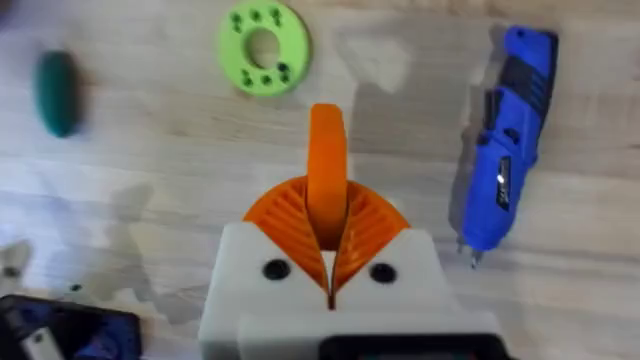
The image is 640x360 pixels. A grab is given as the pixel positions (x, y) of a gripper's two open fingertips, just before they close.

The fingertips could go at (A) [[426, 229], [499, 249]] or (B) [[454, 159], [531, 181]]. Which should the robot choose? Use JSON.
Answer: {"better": "B", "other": "slips"}

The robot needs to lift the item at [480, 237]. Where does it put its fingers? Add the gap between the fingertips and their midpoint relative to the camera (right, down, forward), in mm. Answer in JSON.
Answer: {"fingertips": [[463, 139], [544, 147]], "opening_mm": 76, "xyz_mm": [172, -30, 352]}

